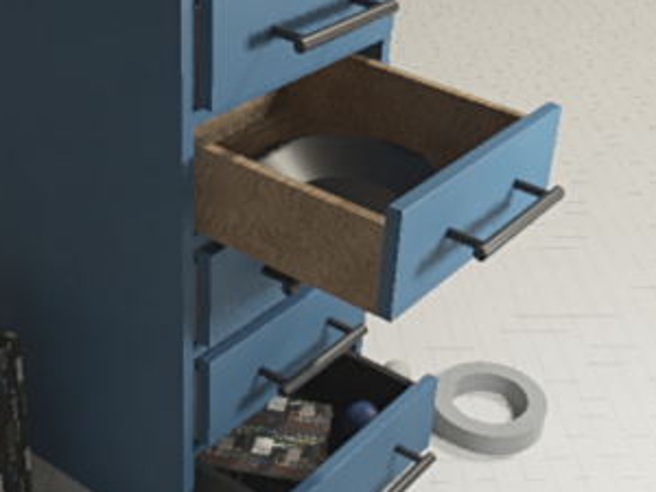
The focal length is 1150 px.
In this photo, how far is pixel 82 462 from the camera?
3.302 ft

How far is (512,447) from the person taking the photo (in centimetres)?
108.1

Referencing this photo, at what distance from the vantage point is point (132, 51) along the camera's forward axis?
75.6cm

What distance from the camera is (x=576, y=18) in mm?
2096

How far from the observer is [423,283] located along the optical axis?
752 millimetres

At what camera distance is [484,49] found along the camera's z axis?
1.94m

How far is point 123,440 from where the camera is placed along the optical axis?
952 mm

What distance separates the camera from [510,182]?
2.661 feet

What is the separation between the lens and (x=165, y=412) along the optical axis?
2.951ft
